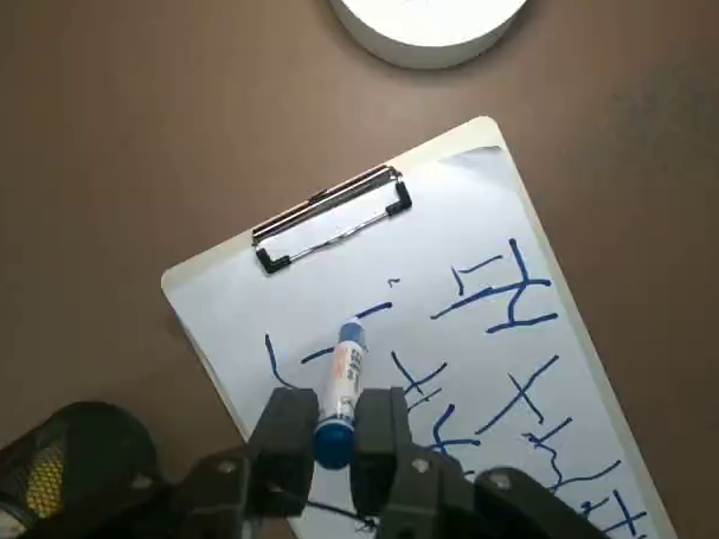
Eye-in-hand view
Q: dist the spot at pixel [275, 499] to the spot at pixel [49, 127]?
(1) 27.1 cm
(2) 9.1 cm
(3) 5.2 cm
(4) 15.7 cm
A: (1) 27.1 cm
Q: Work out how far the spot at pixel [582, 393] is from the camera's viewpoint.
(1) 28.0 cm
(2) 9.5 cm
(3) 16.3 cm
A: (1) 28.0 cm
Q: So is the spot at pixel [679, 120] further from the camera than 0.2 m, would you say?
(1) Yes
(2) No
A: (1) Yes
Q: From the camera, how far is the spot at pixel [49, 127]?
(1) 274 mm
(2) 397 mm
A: (1) 274 mm
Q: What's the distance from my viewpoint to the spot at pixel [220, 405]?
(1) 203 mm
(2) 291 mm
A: (2) 291 mm
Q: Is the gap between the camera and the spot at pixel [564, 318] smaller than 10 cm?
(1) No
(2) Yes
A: (1) No
